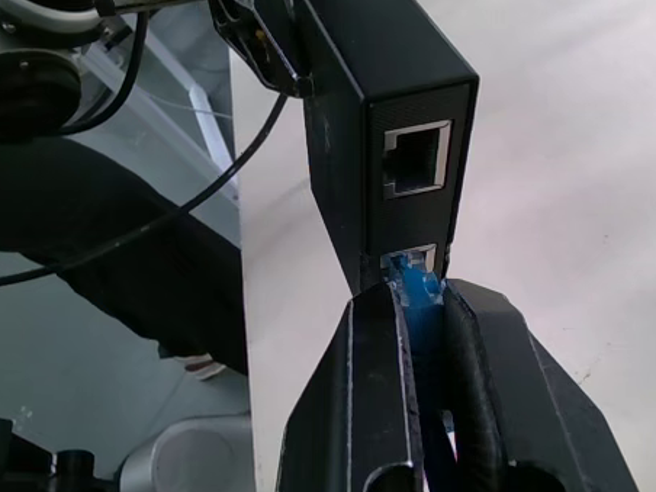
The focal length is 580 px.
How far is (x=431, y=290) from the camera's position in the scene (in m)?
0.09

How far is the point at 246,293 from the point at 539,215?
0.15 m

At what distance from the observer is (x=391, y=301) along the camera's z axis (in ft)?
0.27

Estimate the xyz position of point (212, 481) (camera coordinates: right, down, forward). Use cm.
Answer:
(-8.0, 16.4, 39.8)

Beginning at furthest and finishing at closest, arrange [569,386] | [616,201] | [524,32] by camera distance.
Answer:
[524,32]
[616,201]
[569,386]

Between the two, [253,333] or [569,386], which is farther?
[253,333]

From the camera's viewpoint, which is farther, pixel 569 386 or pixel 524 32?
pixel 524 32

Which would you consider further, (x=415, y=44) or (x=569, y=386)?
(x=415, y=44)

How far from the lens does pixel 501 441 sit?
0.192ft

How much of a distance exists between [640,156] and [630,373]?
9.4 cm

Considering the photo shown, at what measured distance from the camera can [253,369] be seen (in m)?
0.27

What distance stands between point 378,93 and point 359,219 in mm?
23

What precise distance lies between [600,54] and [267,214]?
18.8 centimetres

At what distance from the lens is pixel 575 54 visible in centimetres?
27.3

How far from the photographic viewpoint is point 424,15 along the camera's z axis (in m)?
0.09

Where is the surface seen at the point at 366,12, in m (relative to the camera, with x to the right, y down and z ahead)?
(0.006, -0.037, 0.092)

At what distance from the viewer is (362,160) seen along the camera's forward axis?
8.6 centimetres

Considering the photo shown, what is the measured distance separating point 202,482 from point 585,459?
1.259 ft

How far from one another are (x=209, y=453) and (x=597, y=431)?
0.38m

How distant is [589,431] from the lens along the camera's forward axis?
0.198 ft

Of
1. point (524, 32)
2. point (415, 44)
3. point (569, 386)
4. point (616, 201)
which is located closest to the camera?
point (569, 386)

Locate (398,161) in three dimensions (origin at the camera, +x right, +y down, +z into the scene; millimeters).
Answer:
(11, -13, 88)

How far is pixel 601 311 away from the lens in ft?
0.65
